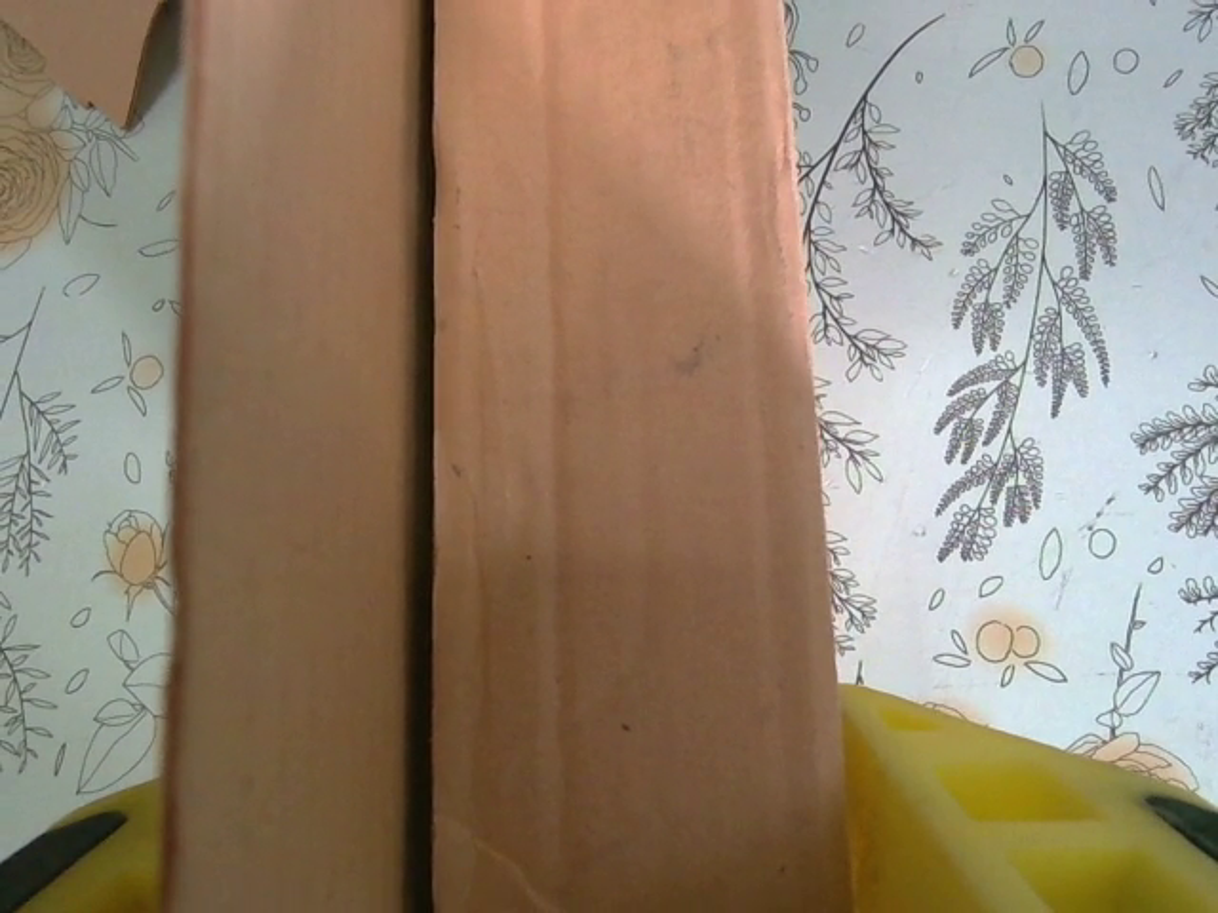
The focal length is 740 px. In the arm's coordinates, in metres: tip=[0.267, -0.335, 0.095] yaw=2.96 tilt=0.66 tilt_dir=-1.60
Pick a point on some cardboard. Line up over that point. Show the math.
Cardboard: pixel (636, 759)
Spot straight below the gripper: (629, 728)
Error right in the picture ≈ 0.005 m
Error up in the picture ≈ 0.001 m
Picture right, in the arm's axes = (cos(yaw), sin(yaw)) = (cos(2.96), sin(2.96)) = (-0.984, 0.181)
Picture up, in the arm's axes = (-sin(yaw), cos(yaw)) = (-0.181, -0.984)
Move = error right · picture right + error up · picture up = 0.005 · (-0.984, 0.181) + 0.001 · (-0.181, -0.984) = (-0.005, 0.000) m
Goal = tip + move = (0.267, -0.335) + (-0.005, 0.000) = (0.262, -0.335) m
Length of the move = √((-0.005)² + 0.000²) = 0.005 m
Lined up to begin with (within 0.02 m)? 0.005 < 0.02, so yes
